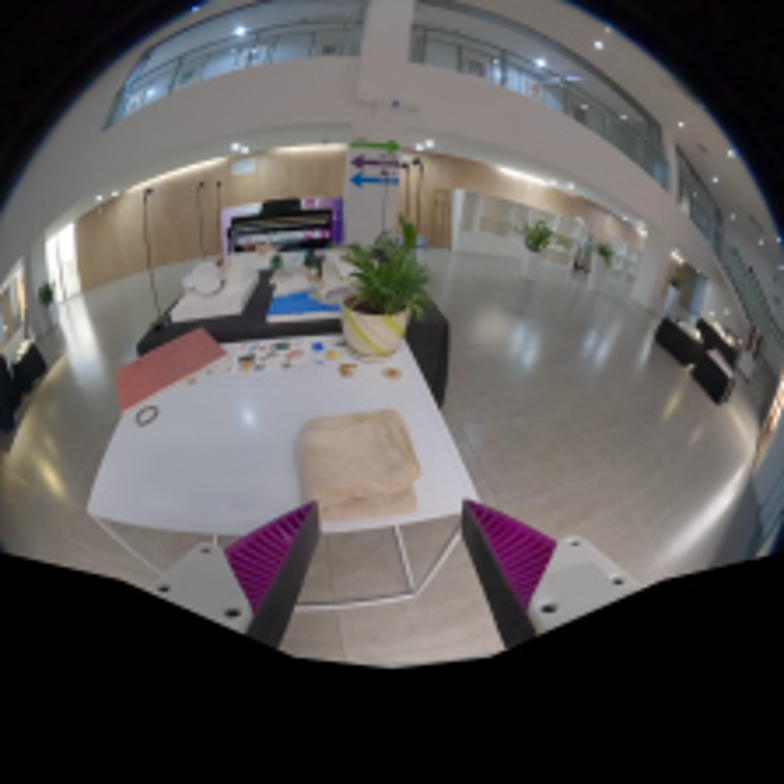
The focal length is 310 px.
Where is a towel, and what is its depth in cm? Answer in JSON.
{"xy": [358, 467], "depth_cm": 49.1}
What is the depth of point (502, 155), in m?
3.483
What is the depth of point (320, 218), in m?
3.399
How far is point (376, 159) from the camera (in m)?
2.842
